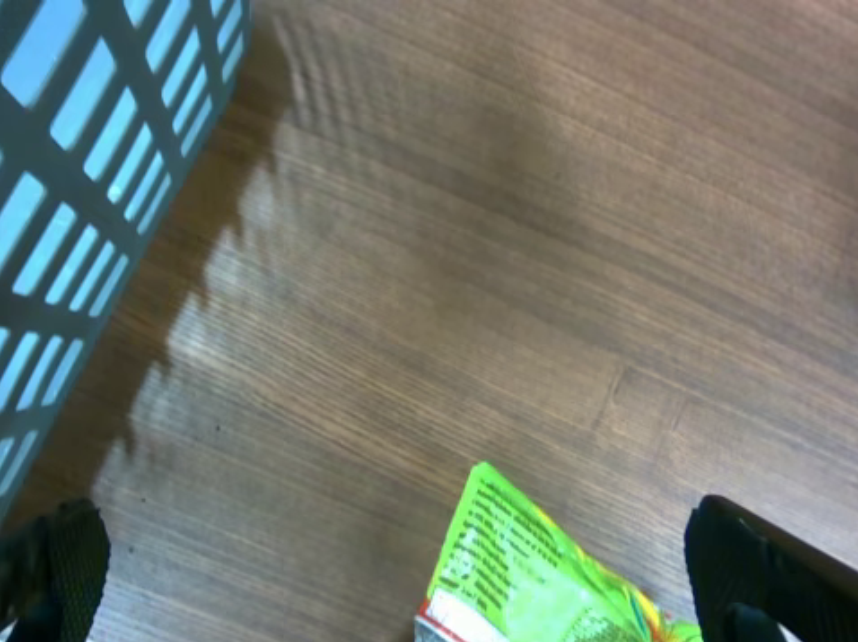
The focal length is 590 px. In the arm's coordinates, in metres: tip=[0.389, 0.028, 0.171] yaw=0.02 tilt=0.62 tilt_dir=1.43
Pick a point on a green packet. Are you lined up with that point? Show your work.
Green packet: at (519, 590)
Spot straight below the gripper: (352, 456)
Error right in the picture ≈ 0.072 m
Error up in the picture ≈ -0.055 m
Picture right, in the arm's axes = (cos(yaw), sin(yaw)) = (cos(0.02), sin(0.02)) = (1.000, 0.020)
Picture up, in the arm's axes = (-sin(yaw), cos(yaw)) = (-0.020, 1.000)
Move = error right · picture right + error up · picture up = 0.072 · (1.000, 0.020) + (-0.055) · (-0.020, 1.000) = (0.073, -0.054) m
Goal = tip + move = (0.389, 0.028) + (0.073, -0.054) = (0.462, -0.026) m
Length of the move = √(0.073² + (-0.054)²) = 0.091 m
Lined up (within 0.02 m)? 0.091 ≥ 0.02, so no
